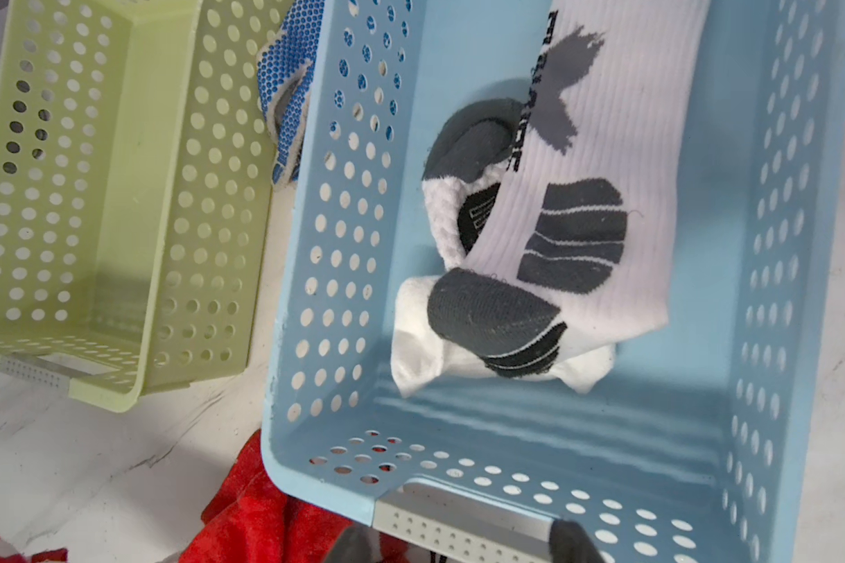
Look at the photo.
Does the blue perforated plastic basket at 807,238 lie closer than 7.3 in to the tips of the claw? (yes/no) Yes.
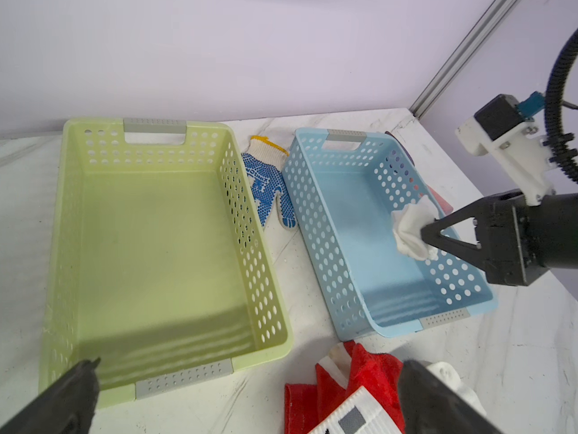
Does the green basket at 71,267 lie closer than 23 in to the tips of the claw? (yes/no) Yes.
